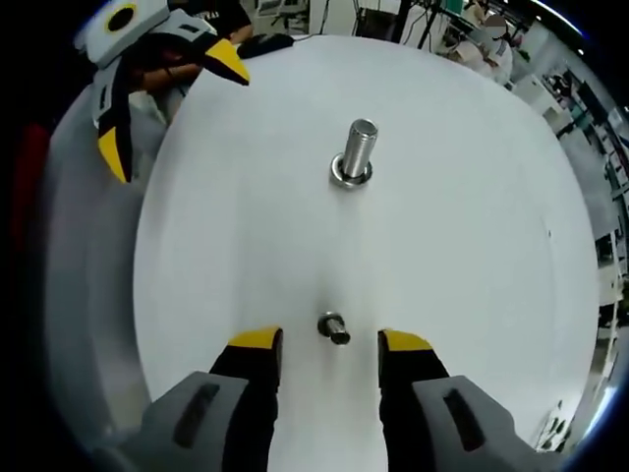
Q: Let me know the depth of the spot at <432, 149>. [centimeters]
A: Its depth is about 20.5 cm.
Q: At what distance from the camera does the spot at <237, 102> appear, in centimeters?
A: Around 21.5 cm.
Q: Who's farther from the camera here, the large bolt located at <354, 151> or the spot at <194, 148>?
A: The spot at <194, 148>, by depth.
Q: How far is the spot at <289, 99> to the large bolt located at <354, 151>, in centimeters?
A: The distance is about 14.9 cm.
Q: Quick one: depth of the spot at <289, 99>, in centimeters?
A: Roughly 21.6 cm from the viewpoint.
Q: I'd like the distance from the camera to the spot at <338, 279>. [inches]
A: Maybe 6.4 in.
